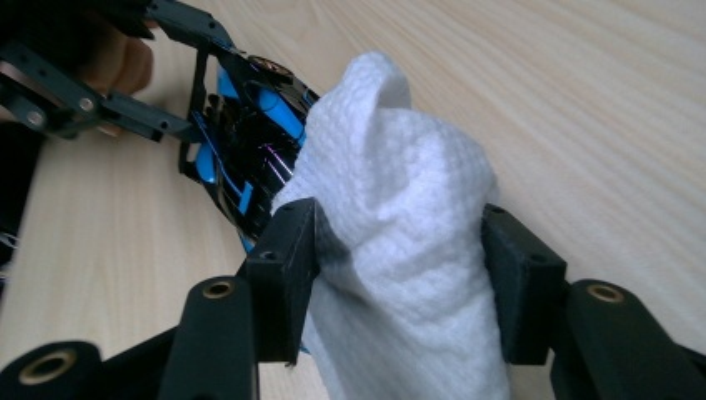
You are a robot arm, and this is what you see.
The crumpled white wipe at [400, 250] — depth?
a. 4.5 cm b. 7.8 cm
b
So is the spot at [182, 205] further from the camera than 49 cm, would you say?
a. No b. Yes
a
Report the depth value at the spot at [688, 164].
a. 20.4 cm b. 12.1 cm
b
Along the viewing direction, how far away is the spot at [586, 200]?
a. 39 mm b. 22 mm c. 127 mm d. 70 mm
c
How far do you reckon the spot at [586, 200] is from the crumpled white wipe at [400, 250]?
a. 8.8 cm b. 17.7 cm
a
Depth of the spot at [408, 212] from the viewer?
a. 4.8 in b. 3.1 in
b
